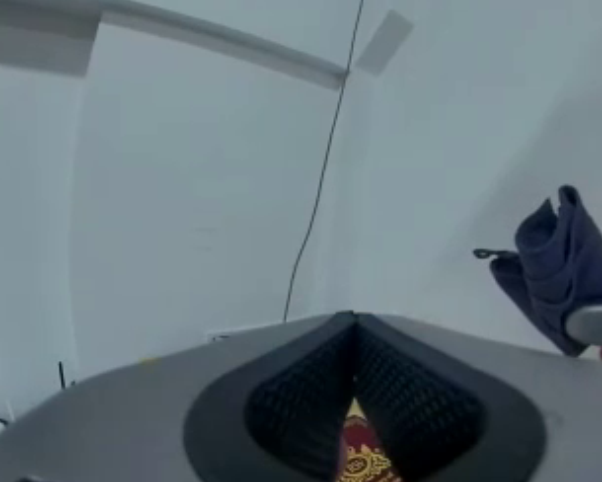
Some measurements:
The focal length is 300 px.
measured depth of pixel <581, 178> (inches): 15.1
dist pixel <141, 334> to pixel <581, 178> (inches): 40.7
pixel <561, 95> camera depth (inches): 15.1
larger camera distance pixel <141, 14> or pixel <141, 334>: pixel <141, 334>
